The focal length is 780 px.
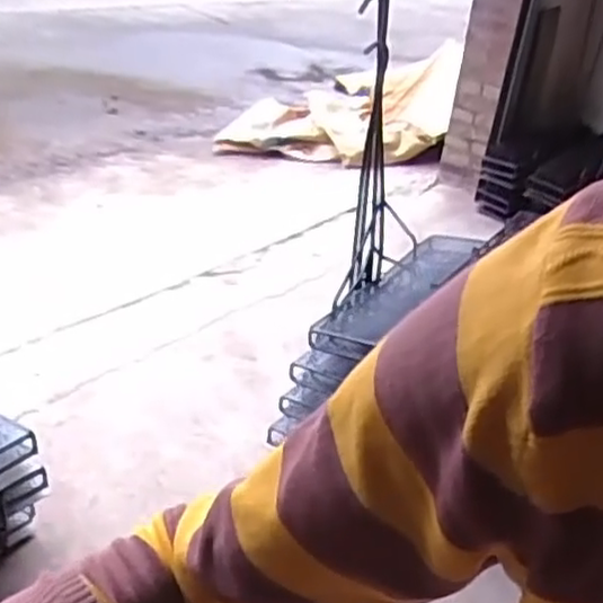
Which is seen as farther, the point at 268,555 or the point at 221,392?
the point at 221,392

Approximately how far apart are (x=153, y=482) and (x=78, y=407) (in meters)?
0.305

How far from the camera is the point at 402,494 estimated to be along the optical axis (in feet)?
0.898

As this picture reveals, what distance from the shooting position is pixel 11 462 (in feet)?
3.988

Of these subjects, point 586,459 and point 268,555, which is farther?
point 268,555

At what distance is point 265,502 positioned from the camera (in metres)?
0.318

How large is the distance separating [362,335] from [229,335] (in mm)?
699

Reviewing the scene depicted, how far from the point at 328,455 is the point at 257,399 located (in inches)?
62.79

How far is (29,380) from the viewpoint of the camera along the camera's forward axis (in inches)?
73.06

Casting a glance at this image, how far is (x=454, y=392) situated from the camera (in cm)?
23.9

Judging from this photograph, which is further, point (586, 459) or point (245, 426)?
point (245, 426)

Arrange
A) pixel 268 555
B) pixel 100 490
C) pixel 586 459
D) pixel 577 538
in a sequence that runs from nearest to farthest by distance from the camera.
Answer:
pixel 586 459 < pixel 577 538 < pixel 268 555 < pixel 100 490

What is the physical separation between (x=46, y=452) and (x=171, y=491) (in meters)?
0.283

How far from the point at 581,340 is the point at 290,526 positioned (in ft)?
0.488

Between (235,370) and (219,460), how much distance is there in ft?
1.121

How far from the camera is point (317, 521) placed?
29.8 centimetres

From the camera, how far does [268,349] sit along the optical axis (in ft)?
6.718

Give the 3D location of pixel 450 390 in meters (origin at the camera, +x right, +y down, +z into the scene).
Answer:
(0.046, 0.028, 0.241)

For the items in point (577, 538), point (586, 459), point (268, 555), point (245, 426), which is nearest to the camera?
point (586, 459)

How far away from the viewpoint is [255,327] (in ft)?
7.073

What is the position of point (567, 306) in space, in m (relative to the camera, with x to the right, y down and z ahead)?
(0.071, 0.002, 0.210)

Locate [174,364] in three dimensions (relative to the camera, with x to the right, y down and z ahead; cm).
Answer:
(-32.0, 16.3, 196.1)

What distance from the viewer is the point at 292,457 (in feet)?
1.040
